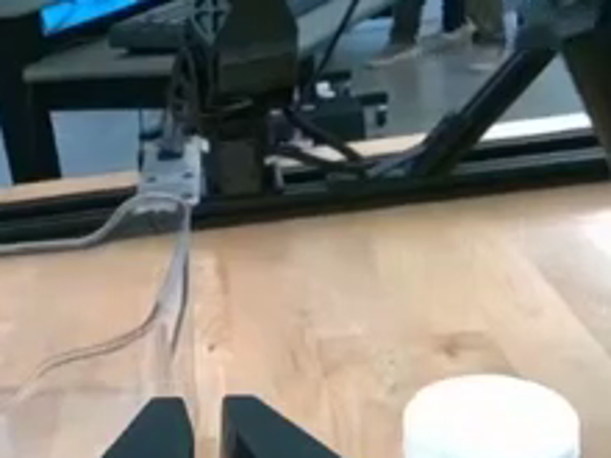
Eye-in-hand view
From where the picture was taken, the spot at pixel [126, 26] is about 103.4 centimeters away.
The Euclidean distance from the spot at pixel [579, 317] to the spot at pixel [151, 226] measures 31.4 centimeters.
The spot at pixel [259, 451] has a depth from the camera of 8.9 centimeters.
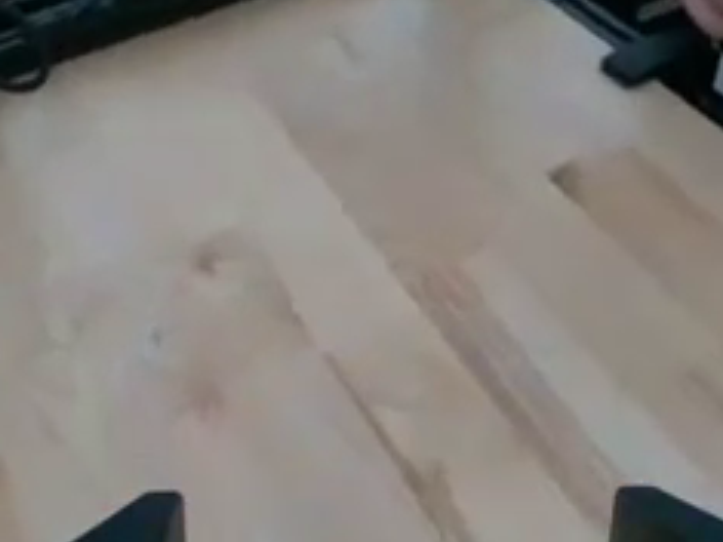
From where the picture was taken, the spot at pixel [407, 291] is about 44.1 centimeters away.
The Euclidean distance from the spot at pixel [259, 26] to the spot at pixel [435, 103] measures 14.1 centimeters.
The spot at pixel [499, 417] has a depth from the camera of 38.6 centimeters.
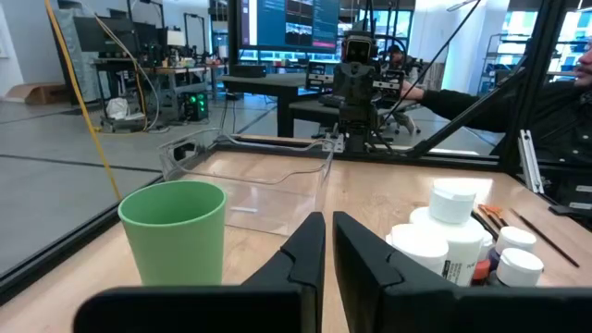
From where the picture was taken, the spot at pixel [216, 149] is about 77.4 centimeters away.
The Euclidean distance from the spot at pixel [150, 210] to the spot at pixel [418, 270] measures 27.7 centimeters.
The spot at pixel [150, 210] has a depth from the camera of 28.4 centimeters.
